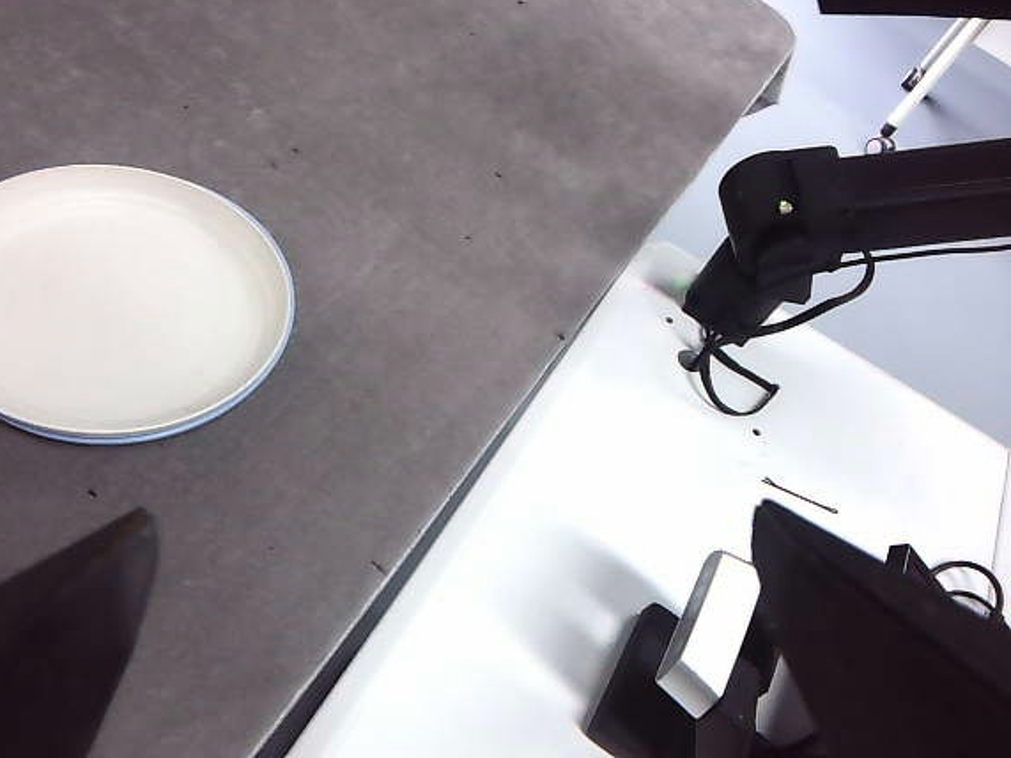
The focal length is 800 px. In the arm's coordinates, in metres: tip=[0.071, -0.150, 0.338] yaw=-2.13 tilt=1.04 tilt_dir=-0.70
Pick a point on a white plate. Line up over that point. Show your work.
White plate: pixel (108, 305)
Going straight down, the gripper lands: below the image
Error right in the image ~ -0.151 m
Error up in the image ~ 0.270 m
Image right, in the arm's axes = (cos(yaw), sin(yaw)) = (cos(-2.13), sin(-2.13)) = (-0.531, -0.848)
Image up, in the arm's axes = (-sin(yaw), cos(yaw)) = (0.848, -0.531)
Move = error right * image right + error up * image up = -0.151 * (-0.531, -0.848) + 0.270 * (0.848, -0.531) = (0.309, -0.015) m
Goal = tip + move = (0.071, -0.150) + (0.309, -0.015) = (0.380, -0.165) m
Distance to move = sqrt(0.309**2 + (-0.015)**2) = 0.309 m
Lined up to begin with (within 0.02 m)? 0.309 >= 0.02, so no
